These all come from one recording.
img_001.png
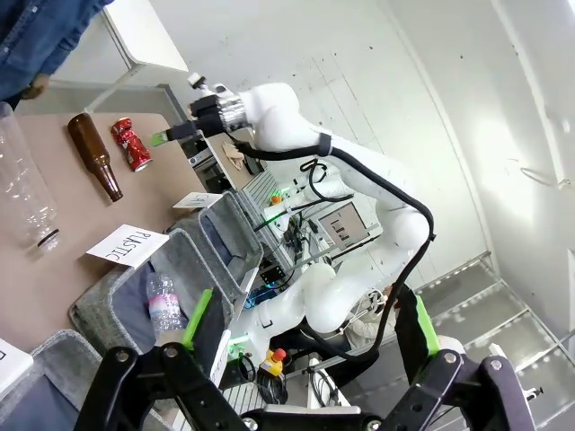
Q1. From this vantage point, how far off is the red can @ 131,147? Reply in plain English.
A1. I'd say 0.7 m.

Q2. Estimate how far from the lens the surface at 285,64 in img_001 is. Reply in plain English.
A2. I'd say 3.0 m.

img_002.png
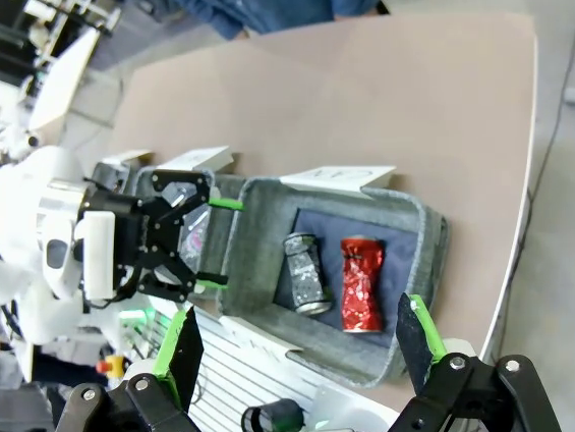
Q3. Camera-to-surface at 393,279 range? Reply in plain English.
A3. 0.5 m or so.

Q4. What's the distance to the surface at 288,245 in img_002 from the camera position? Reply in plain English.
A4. Approximately 0.6 m.

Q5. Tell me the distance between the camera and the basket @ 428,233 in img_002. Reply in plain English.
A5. Its depth is about 0.4 m.

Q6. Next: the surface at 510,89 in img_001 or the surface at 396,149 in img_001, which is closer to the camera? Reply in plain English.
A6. the surface at 510,89 in img_001

